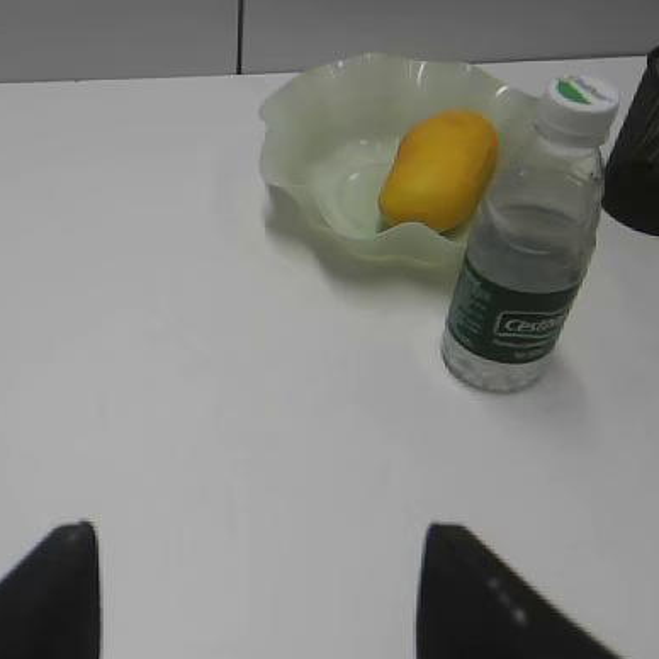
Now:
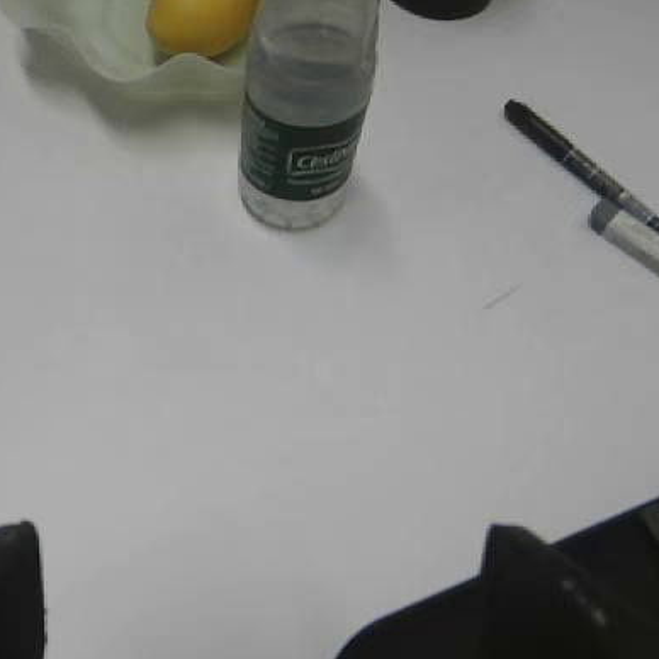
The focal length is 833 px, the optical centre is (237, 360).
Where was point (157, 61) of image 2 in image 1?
[382, 229]
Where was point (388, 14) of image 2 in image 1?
[605, 216]
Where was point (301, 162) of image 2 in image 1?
[509, 324]
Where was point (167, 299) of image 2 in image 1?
[358, 431]
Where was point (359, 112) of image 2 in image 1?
[571, 289]
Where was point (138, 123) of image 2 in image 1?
[355, 279]
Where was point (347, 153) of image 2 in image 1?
[554, 325]
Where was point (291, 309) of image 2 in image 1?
[477, 463]
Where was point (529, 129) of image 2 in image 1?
out of view
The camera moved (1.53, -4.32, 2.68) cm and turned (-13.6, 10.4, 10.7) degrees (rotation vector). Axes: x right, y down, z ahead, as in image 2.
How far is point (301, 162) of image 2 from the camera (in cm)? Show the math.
In image 1: (509, 324)
Lens distortion: small
With the camera's turn undone = (509, 324) rotated by (13.6, -10.4, -10.7) degrees = (328, 89)
Shift in y = 89 − 162 = -73 px
Pixels from centre = 89 − 360 = -271 px
Depth = (focal length × move down − pixels from centre × move ahead) / shift = (833 × (-4.32) − (-271) × 2.68) / (-73) = (-3598.56 − (-726.28)) / (-73) = -2872.28 / (-73) = 39.3 cm
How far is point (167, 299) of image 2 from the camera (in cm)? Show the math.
In image 1: (358, 431)
Lens distortion: small
With the camera's turn undone = (358, 431) rotated by (13.6, -10.4, -10.7) degrees = (199, 223)
Shift in y = 223 − 299 = -76 px
Pixels from centre = 223 − 360 = -137 px
Depth = (focal length × move down − pixels from centre × move ahead) / shift = (833 × (-4.32) − (-137) × 2.68) / (-76) = (-3598.56 − (-367.16)) / (-76) = -3231.4 / (-76) = 42.5 cm
